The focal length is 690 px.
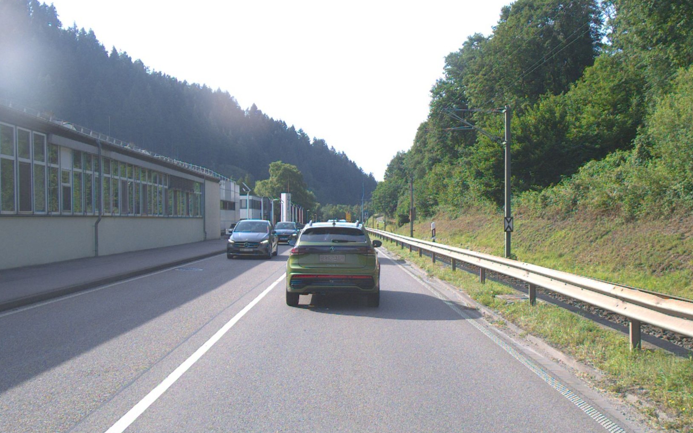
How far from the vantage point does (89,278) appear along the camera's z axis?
647 inches

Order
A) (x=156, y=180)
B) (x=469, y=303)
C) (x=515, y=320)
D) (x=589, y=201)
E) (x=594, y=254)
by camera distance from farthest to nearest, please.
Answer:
(x=589, y=201) → (x=156, y=180) → (x=594, y=254) → (x=469, y=303) → (x=515, y=320)

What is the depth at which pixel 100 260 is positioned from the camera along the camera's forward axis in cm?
2369

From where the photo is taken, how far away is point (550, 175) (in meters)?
59.6

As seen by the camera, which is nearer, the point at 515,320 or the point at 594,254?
the point at 515,320

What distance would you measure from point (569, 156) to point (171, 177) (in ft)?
118

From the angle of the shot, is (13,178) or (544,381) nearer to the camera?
(544,381)

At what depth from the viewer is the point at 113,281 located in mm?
16867

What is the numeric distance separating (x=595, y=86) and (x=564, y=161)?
6423 millimetres

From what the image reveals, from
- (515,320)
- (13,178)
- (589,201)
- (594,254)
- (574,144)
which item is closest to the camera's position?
(515,320)

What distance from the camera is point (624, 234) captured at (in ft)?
100

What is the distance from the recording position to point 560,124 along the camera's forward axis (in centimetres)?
5901

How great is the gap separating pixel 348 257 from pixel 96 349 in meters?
4.70

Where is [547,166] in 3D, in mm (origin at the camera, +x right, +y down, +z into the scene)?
(17035, -4073, 58486)

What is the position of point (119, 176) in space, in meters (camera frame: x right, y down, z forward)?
(-9.20, -1.53, 28.04)

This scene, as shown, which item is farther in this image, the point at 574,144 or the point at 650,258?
the point at 574,144

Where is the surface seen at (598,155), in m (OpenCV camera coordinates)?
(21.17, -4.87, 57.78)

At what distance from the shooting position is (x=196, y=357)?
25.8 ft

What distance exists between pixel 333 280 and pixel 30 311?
16.5ft

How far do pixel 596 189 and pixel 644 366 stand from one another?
107 feet

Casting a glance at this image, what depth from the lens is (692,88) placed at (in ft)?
95.2

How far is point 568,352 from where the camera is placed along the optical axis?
26.1ft

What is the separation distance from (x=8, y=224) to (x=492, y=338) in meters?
14.5
